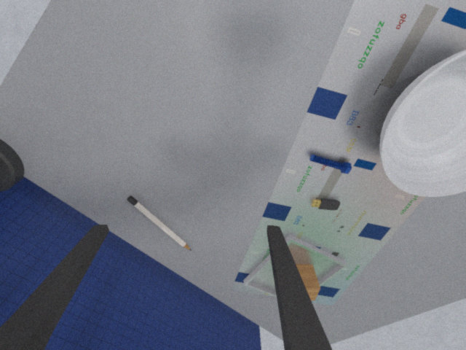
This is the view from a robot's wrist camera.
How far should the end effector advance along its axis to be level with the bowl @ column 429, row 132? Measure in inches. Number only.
7.6
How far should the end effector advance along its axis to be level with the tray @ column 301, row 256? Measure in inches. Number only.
7.6
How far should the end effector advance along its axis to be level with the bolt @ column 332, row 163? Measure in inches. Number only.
7.3
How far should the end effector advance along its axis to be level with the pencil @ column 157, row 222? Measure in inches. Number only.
7.5
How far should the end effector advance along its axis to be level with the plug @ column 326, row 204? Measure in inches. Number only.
7.4
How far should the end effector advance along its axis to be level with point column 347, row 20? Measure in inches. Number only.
7.8
